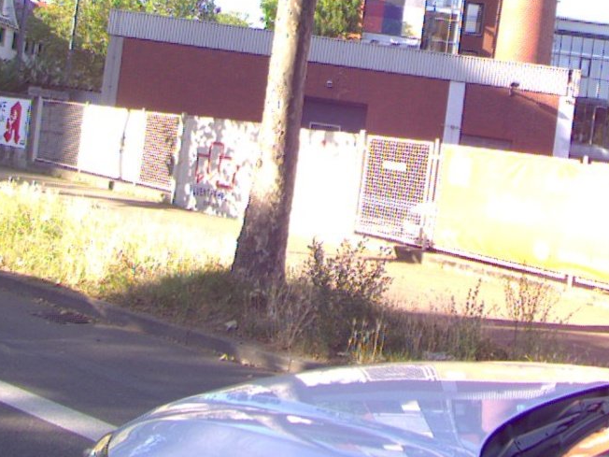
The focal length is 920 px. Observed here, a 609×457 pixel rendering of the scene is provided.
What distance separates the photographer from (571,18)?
200 ft

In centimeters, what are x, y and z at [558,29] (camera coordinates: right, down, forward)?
(1733, -1305, 6137)

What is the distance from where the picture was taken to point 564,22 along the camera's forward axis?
61313 mm

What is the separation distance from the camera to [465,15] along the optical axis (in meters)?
61.8

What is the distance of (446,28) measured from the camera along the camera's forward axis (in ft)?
192

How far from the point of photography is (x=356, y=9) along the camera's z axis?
173 ft

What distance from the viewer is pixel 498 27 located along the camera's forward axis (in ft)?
179

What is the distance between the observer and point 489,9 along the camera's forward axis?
6157 centimetres

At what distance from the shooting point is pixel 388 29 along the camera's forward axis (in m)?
53.5

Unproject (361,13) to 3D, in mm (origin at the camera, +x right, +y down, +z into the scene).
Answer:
(3383, -12070, 53026)

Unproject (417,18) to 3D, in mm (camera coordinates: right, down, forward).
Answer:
(6743, -11921, 53377)

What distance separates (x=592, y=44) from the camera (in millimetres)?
64627
